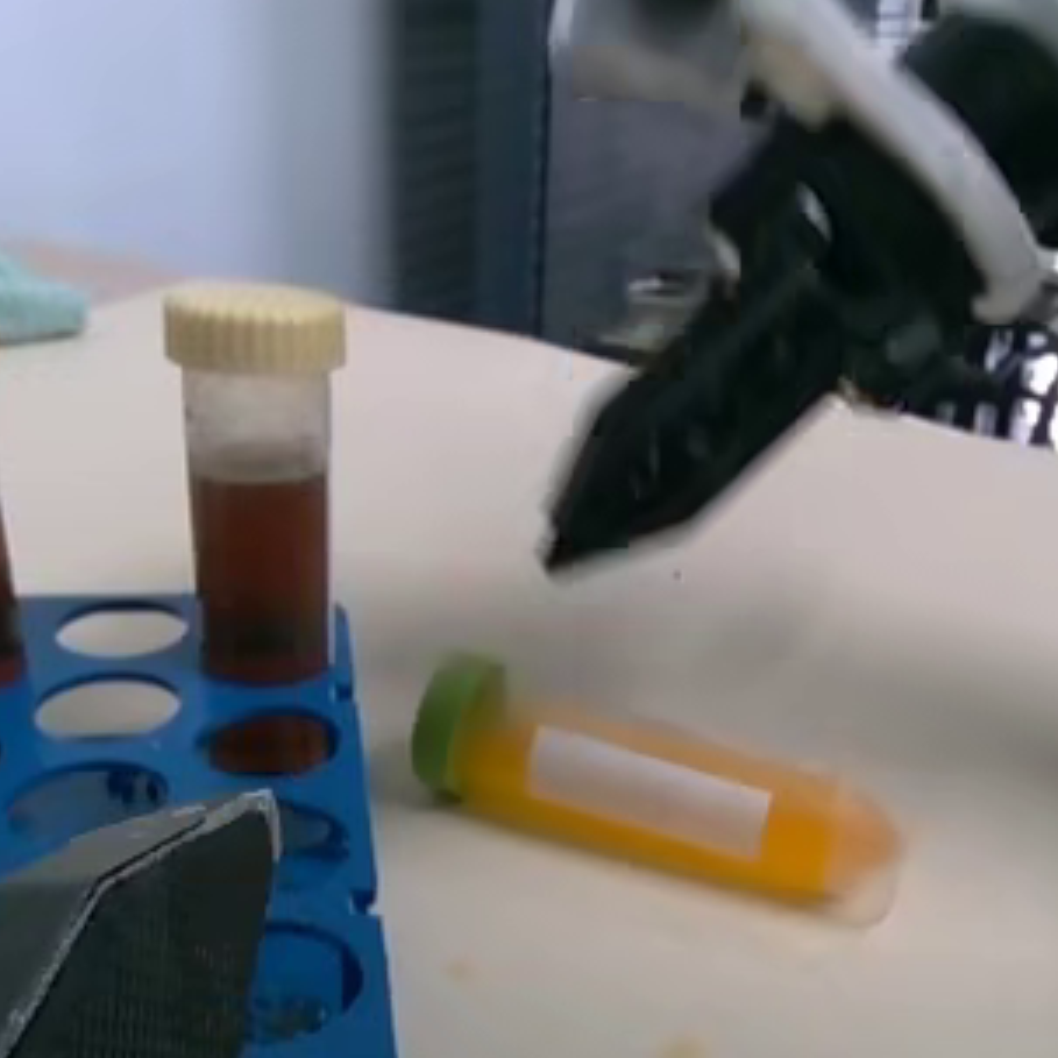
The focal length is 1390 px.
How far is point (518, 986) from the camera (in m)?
0.280
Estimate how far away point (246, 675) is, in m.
0.288
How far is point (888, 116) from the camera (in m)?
0.267
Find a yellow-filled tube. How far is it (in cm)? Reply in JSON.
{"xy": [647, 794], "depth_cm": 31.1}
